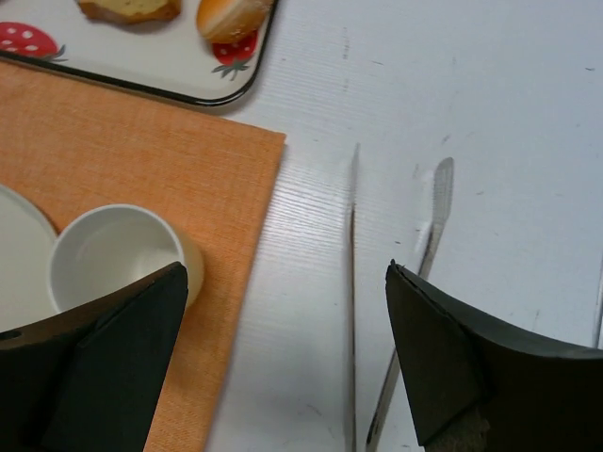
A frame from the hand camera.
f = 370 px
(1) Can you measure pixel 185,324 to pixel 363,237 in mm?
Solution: approximately 169 millimeters
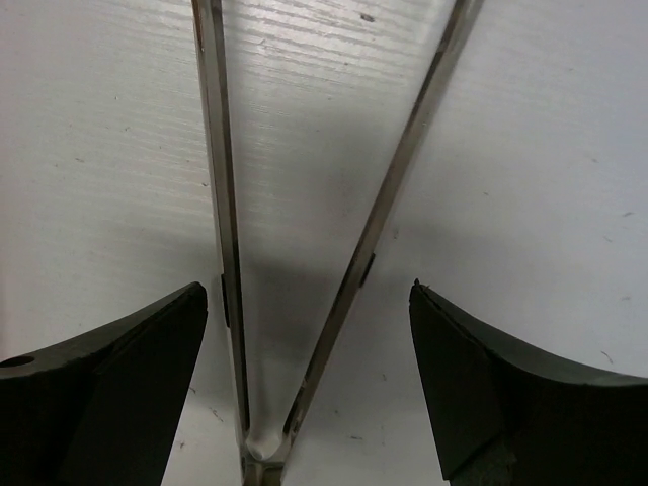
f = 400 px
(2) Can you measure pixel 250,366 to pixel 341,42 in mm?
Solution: approximately 130 millimeters
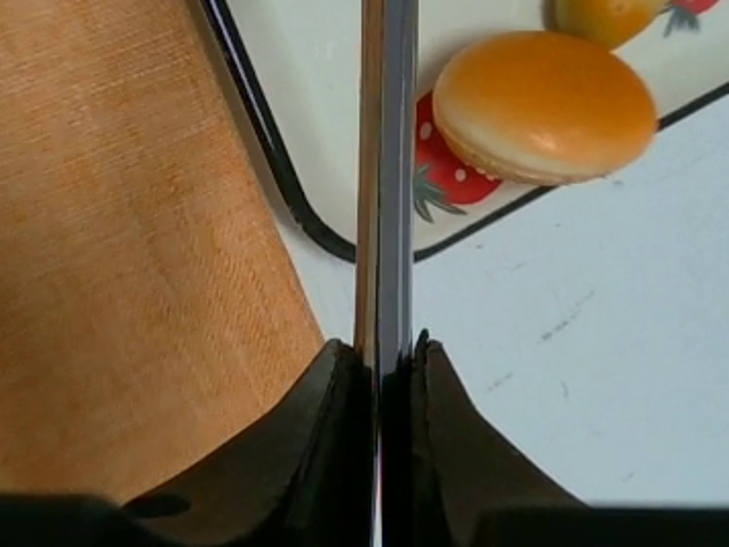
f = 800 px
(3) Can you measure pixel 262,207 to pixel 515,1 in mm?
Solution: approximately 124 millimeters
